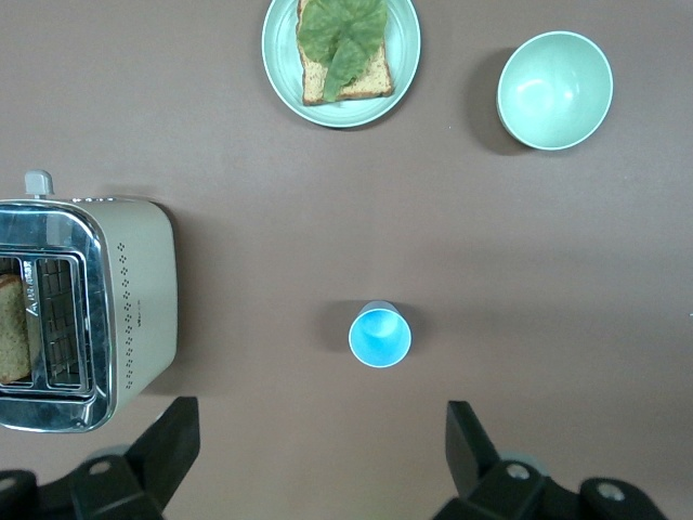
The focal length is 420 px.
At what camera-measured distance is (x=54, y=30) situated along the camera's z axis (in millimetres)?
554

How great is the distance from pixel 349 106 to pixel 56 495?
521 millimetres

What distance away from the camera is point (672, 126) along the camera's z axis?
54.8 centimetres

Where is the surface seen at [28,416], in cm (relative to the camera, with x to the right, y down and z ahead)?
(-35.2, 16.6, 45.6)

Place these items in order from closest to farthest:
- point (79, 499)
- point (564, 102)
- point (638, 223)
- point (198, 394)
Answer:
1. point (79, 499)
2. point (564, 102)
3. point (638, 223)
4. point (198, 394)

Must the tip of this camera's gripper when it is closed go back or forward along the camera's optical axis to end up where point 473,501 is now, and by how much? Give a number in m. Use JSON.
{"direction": "back", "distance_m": 0.071}

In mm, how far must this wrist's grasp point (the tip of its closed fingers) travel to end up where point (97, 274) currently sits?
363

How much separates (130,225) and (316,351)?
0.299 meters

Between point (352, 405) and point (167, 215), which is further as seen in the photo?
point (352, 405)

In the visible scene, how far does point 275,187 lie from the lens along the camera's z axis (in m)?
0.579

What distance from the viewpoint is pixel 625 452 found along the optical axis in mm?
627

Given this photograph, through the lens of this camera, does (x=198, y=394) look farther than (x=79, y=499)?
Yes

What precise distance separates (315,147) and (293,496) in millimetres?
533

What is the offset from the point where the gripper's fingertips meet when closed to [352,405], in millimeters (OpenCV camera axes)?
(14, 149, 465)

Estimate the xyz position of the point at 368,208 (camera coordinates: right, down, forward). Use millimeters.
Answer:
(26, -77, 579)

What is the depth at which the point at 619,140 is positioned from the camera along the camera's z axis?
0.553 metres

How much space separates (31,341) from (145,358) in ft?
0.379

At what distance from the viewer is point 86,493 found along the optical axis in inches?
3.84

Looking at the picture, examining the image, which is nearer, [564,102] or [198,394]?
[564,102]

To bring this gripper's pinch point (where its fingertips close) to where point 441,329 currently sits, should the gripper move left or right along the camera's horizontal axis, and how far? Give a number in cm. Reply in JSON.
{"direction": "right", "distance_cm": 14.2}

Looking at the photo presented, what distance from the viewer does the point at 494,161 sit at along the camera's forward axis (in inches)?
22.18

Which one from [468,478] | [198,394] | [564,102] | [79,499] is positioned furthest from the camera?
[198,394]

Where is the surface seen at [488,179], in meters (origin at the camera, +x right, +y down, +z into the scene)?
(0.188, -0.116, 0.567)

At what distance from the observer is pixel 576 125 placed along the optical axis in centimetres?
52.4

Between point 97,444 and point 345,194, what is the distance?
54.9 centimetres

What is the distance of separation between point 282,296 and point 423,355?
22.3 centimetres

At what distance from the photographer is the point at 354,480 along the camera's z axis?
0.649 meters
